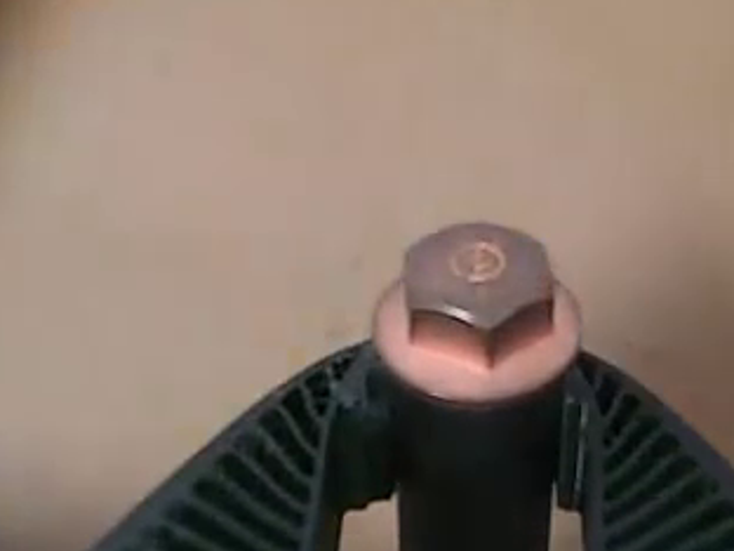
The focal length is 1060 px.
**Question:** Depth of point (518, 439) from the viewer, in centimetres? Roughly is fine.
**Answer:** 12 centimetres

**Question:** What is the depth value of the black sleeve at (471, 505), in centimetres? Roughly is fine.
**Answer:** 12 centimetres

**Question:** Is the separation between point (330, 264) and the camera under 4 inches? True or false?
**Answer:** False

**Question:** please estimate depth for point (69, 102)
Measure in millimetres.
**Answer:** 229 millimetres

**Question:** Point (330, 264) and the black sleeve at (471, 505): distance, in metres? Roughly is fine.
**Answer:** 0.09 metres

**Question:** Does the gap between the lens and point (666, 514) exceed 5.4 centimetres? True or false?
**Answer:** True

